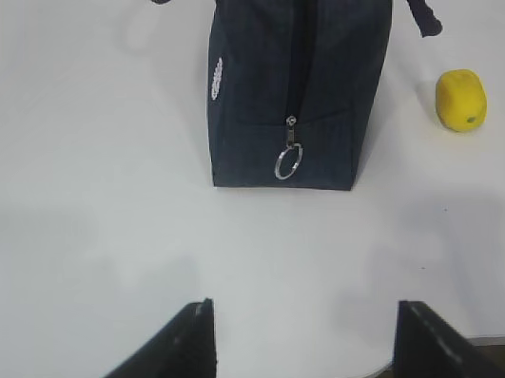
Query: does the gripper need to shift right to line up with the lemon at (460, 92)
Result: Yes.
Query: What distance is the bag at (295, 66) from the robot's fingertips?
Result: Roughly 230 millimeters.
Query: Given the gripper's current pointing direction, how far ahead of the fingertips is the lemon at (460, 92)?
Result: Roughly 379 millimeters.
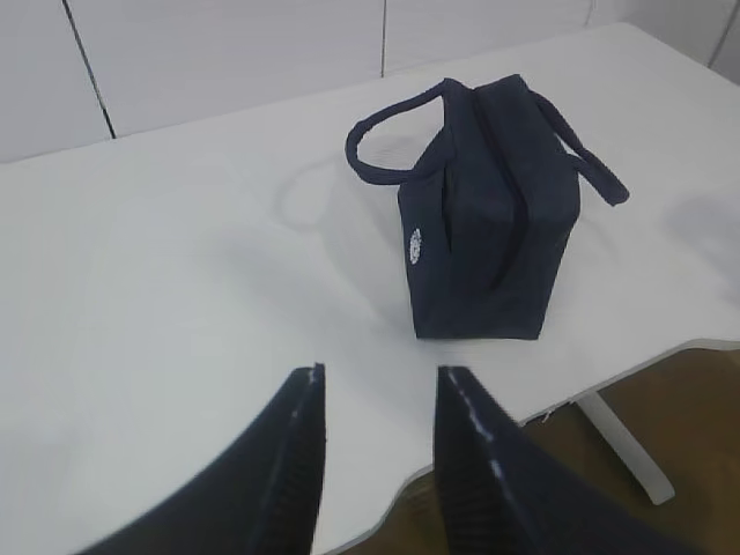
Query: What distance is the padded handle at (378, 176) from the robot's fingertips?
Result: Roughly 421 millimeters.
